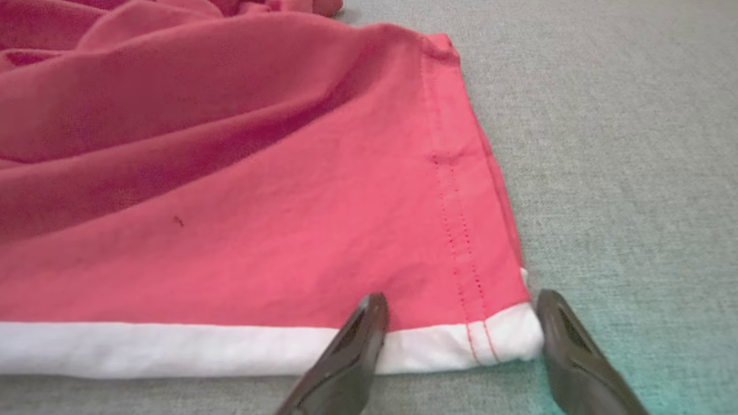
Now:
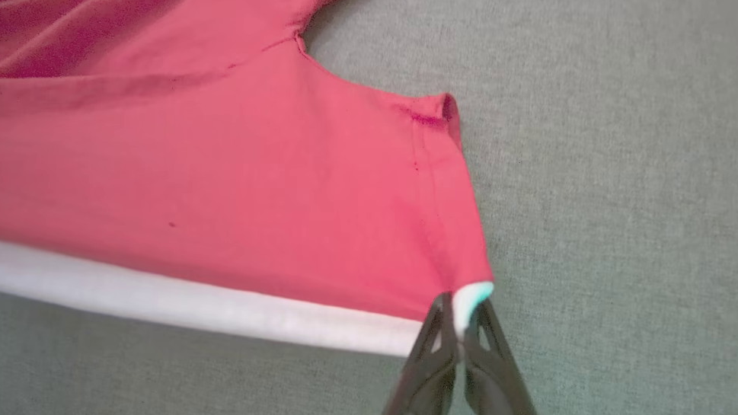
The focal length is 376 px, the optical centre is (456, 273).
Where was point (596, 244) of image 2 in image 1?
[708, 218]
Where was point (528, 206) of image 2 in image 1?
[602, 190]
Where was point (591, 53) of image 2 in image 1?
[588, 56]
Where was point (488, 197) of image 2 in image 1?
[547, 187]
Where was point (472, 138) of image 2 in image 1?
[497, 132]
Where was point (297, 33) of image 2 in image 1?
hidden
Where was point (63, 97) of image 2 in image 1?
out of view
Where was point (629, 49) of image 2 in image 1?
[622, 52]
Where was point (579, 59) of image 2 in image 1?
[579, 60]
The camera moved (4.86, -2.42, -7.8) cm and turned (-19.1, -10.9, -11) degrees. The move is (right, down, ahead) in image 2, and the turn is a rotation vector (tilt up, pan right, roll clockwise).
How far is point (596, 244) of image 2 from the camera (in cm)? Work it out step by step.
In image 1: (708, 218)
Lens distortion: small
Corrected for the turn = (708, 218) rotated by (19.1, 10.9, 11) degrees = (885, 130)
Disparity in x = 885 - 596 = 289 px
Pixels from centre = 885 - 456 = 429 px
Depth = (focal length * move right - pixels from centre * move ahead) / disparity = (376 * 4.86 - 429 * (-7.8)) / 289 = (1827.36 - (-3346.2)) / 289 = 5173.56 / 289 = 17.9 cm
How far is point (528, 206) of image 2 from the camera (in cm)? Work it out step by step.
In image 1: (602, 190)
Lens distortion: small
Corrected for the turn = (602, 190) rotated by (19.1, 10.9, 11) degrees = (752, 71)
Disparity in x = 752 - 528 = 224 px
Pixels from centre = 752 - 456 = 296 px
Depth = (focal length * move right - pixels from centre * move ahead) / disparity = (376 * 4.86 - 296 * (-7.8)) / 224 = (1827.36 - (-2308.8)) / 224 = 4136.16 / 224 = 18.5 cm
